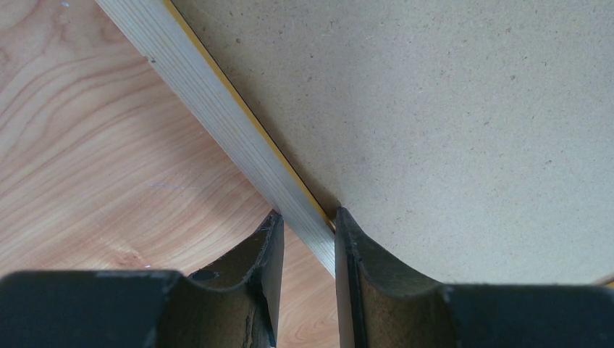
Along the camera's viewing axis, the spot at 14,191 is 12.6 centimeters out.
The z-distance from the camera to the spot at 379,192 is 15.8 centimeters.
Looking at the spot at 171,75 and the spot at 467,72, the one further back is the spot at 467,72.
The Euclidean distance from the spot at 289,300 to the spot at 118,188 measures 12.0 centimeters.
